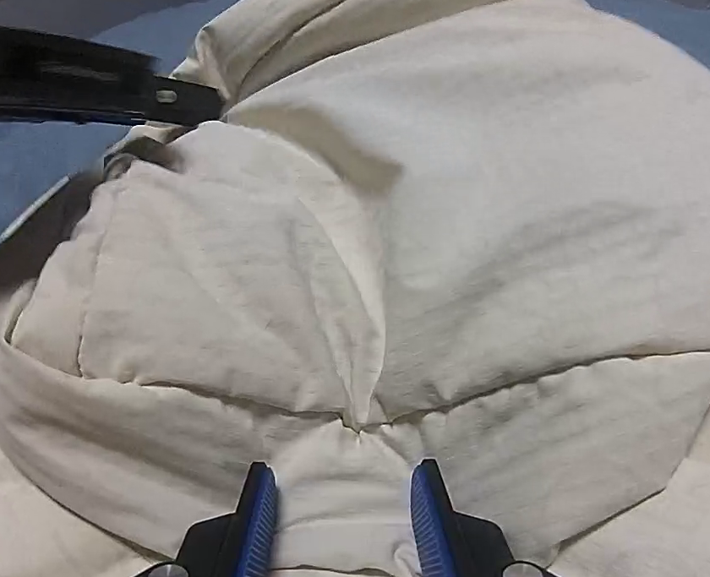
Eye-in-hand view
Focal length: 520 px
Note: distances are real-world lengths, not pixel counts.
Q: How far is the spot at (x=529, y=535) located from the spot at (x=387, y=215)?
A: About 8.7 cm
Q: Please identify which of the spot at (x=387, y=215) and the spot at (x=529, y=535) is nearest the camera.
A: The spot at (x=529, y=535)
Q: Estimate, in the real 3D scene, the distance from the spot at (x=237, y=524) to the spot at (x=252, y=164).
A: About 10.9 cm
Q: how far between the spot at (x=270, y=40) and the spot at (x=659, y=529)
A: About 20.7 cm
Q: Is the spot at (x=252, y=164) or the spot at (x=659, y=529) the nearer one?
A: The spot at (x=659, y=529)
Q: Depth estimate for the spot at (x=237, y=524), please.
A: About 8.7 cm
